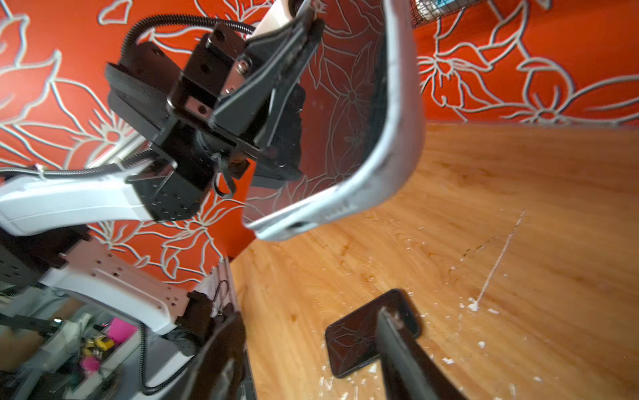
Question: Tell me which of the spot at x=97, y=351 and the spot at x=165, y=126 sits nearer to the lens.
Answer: The spot at x=165, y=126 is the nearer one.

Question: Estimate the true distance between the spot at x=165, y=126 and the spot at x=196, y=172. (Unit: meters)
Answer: Approximately 0.052 meters.

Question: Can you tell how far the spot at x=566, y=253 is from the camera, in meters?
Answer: Depth: 0.291 meters.

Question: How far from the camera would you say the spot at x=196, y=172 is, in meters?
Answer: Approximately 0.245 meters.

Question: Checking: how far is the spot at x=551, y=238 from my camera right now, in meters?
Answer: 0.310 meters or so.

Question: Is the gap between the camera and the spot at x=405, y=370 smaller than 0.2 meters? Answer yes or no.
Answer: Yes.

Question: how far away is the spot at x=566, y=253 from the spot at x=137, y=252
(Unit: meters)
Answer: The distance is about 0.933 meters.

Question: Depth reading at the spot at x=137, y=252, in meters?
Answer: 0.666 meters, roughly.

